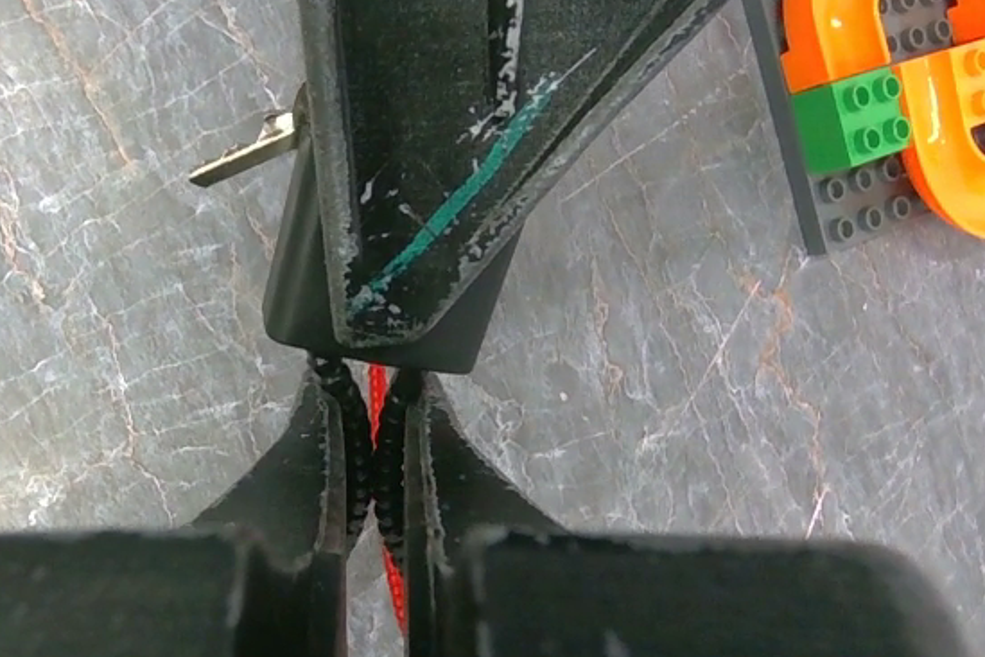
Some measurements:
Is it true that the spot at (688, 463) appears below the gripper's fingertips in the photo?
Yes.
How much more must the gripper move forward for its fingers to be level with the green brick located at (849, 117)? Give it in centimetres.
14.7
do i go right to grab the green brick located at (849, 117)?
Yes.
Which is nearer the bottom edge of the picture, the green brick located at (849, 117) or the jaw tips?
The jaw tips.
